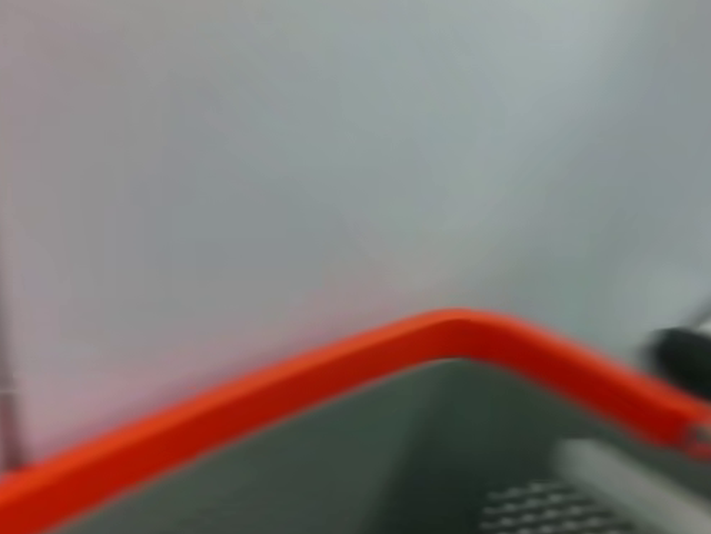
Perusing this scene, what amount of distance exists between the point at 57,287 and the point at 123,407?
0.059m

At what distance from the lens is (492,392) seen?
415 mm

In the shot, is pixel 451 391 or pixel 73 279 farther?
pixel 451 391

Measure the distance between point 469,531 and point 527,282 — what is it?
14.0 cm

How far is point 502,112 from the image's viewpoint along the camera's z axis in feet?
1.324

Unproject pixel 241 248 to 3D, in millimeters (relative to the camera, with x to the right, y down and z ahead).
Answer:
(-43, -7, 329)

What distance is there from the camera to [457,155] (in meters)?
0.391

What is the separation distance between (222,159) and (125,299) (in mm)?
59

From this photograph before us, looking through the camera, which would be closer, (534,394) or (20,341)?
(20,341)

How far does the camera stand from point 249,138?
0.310m

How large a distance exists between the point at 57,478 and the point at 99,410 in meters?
0.032

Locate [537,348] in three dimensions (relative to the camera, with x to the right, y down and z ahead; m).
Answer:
(0.083, 0.038, 0.399)

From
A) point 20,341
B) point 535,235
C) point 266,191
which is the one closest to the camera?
point 20,341

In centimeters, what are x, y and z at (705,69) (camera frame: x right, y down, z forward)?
(22.7, -12.8, 56.8)

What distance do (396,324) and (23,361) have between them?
0.163 meters

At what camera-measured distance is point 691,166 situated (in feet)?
2.050

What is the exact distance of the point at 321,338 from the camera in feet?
1.244

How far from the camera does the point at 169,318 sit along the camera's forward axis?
12.58 inches

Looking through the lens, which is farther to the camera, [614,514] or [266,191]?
[614,514]

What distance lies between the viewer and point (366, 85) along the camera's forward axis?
0.336 metres

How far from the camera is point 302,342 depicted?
1.222ft

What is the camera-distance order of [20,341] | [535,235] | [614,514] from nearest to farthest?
[20,341] → [614,514] → [535,235]

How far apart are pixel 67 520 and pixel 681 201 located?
0.495 meters
